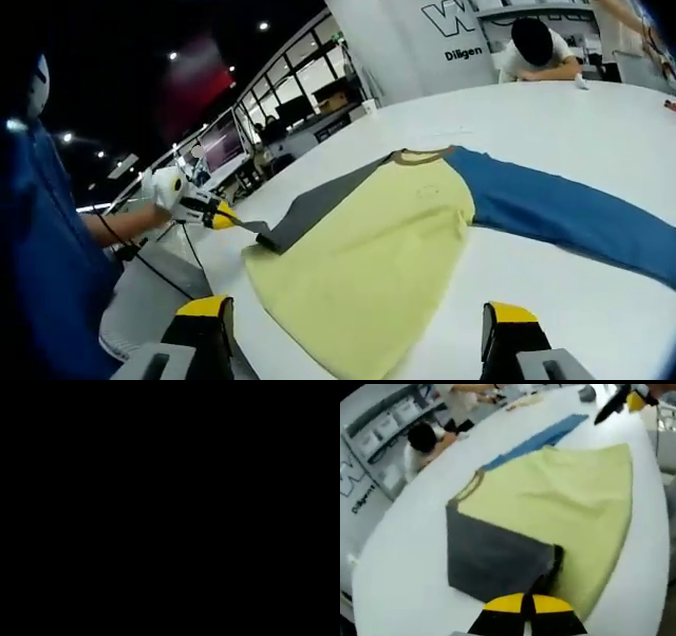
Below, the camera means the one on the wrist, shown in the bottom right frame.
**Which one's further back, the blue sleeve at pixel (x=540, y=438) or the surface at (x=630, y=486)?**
The blue sleeve at pixel (x=540, y=438) lies farther out.

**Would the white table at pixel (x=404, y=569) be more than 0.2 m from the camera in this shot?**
Yes

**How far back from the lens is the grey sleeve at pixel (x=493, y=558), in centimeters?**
Maybe 25.1 cm.

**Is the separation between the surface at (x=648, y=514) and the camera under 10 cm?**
No

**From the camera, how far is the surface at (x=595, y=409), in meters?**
The depth is 0.552 m.

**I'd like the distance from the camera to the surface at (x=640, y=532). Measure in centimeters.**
It's 17.0 cm away.

